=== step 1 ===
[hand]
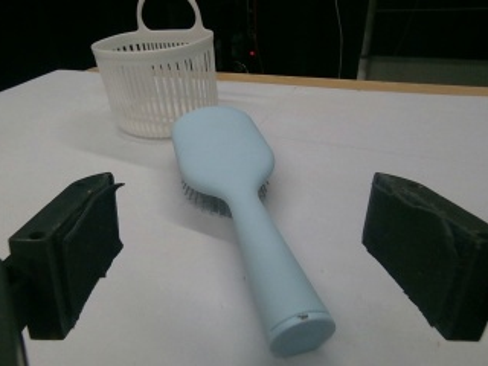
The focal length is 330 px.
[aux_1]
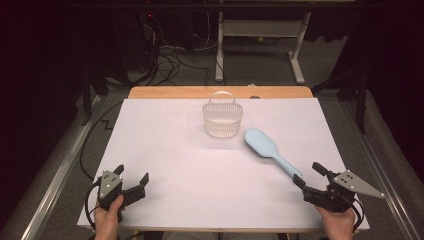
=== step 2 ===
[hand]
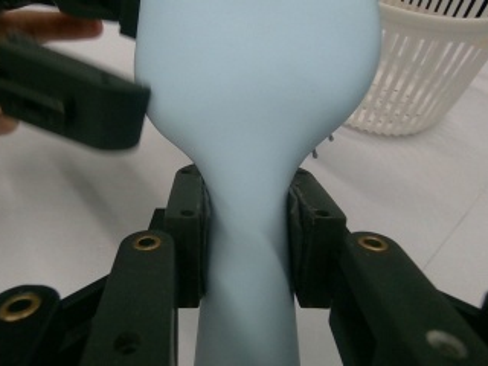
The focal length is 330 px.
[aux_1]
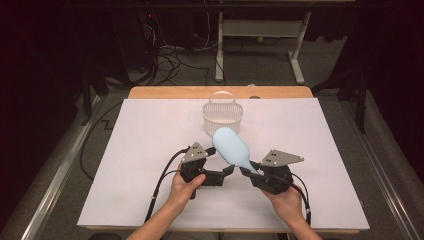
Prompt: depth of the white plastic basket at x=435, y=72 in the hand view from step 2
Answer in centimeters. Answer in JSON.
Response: {"value_cm": 21.9}

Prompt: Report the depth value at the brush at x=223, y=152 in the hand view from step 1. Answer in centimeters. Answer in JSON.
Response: {"value_cm": 24.3}

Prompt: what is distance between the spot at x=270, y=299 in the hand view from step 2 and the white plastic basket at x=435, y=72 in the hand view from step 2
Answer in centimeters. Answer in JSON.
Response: {"value_cm": 20.2}

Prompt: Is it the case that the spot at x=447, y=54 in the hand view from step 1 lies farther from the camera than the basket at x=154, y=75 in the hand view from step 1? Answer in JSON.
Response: {"value": true}

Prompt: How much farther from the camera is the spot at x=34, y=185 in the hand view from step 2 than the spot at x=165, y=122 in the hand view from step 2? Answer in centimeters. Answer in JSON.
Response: {"value_cm": 13.2}

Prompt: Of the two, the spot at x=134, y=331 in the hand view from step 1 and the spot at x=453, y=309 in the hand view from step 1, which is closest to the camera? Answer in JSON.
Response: {"value": "spot at x=453, y=309 in the hand view from step 1"}

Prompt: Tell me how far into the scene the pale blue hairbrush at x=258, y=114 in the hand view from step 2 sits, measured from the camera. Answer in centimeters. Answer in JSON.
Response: {"value_cm": 8.1}

